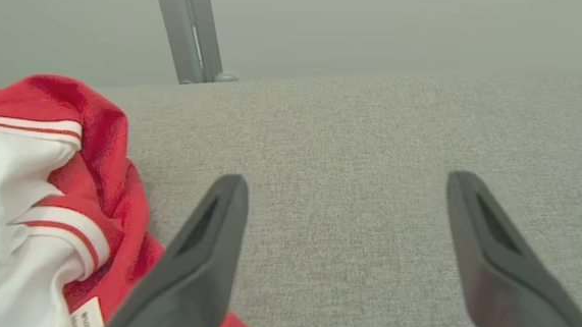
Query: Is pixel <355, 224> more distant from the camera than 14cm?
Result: yes
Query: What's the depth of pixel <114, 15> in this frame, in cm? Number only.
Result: 75
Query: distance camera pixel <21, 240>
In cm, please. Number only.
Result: 21
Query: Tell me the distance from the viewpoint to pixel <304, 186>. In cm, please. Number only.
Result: 31
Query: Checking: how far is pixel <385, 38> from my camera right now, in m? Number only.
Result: 0.76
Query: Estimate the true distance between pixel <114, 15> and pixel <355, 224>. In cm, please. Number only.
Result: 61
